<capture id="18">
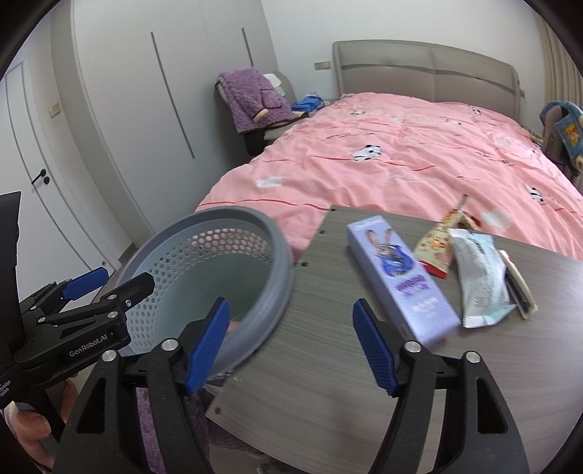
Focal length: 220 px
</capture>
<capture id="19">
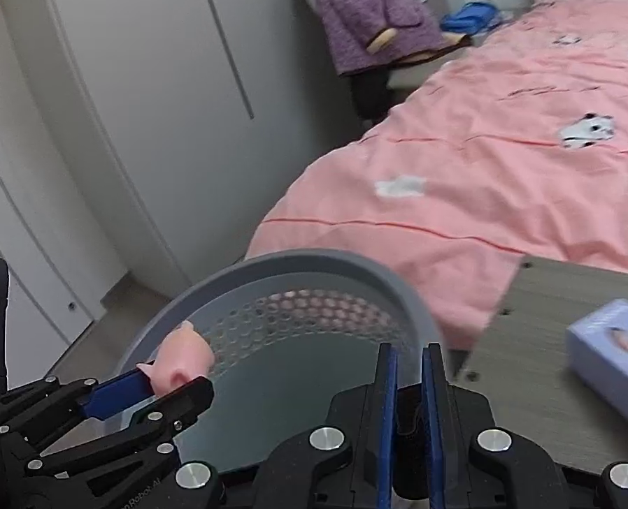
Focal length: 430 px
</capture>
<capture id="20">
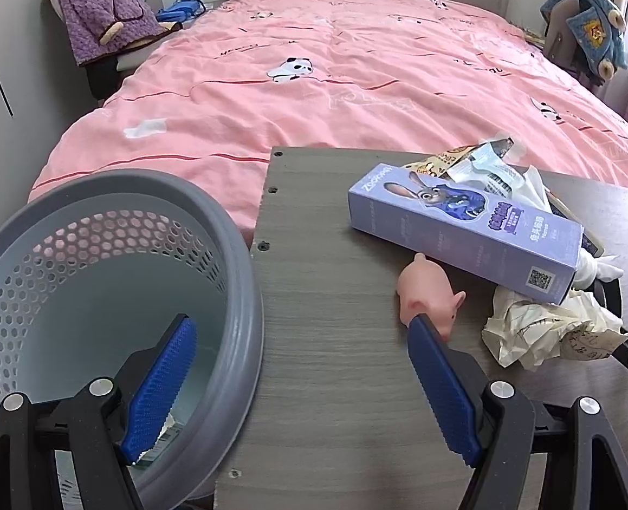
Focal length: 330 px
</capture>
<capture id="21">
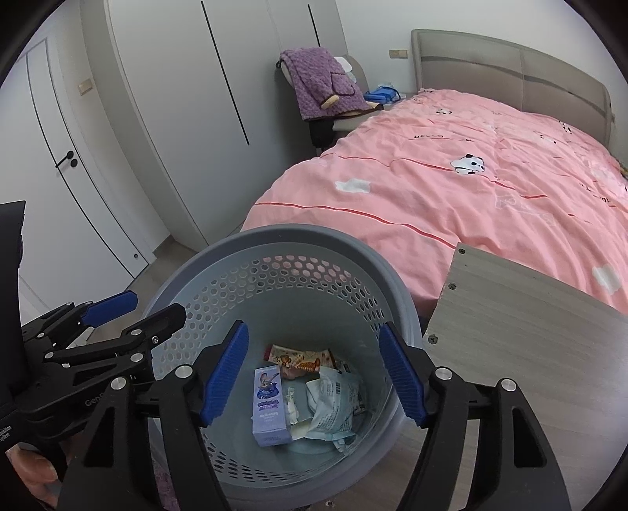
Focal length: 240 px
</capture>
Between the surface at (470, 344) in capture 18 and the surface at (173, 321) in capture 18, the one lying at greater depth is the surface at (173, 321) in capture 18.
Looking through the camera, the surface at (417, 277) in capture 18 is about 0.175m away.
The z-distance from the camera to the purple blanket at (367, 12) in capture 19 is 1.240m.
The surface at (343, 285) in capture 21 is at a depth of 0.258m.
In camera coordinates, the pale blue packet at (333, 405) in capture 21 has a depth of 0.290m.
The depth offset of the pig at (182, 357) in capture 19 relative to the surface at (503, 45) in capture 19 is -0.871m.
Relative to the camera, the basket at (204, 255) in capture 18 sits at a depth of 0.379m.
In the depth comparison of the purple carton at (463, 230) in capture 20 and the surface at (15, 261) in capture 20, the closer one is the purple carton at (463, 230) in capture 20.
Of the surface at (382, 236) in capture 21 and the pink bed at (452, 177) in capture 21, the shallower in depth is the surface at (382, 236) in capture 21.
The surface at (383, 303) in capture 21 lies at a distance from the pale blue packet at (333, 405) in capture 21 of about 0.193m.
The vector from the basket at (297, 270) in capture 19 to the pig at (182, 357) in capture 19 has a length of 0.165m.
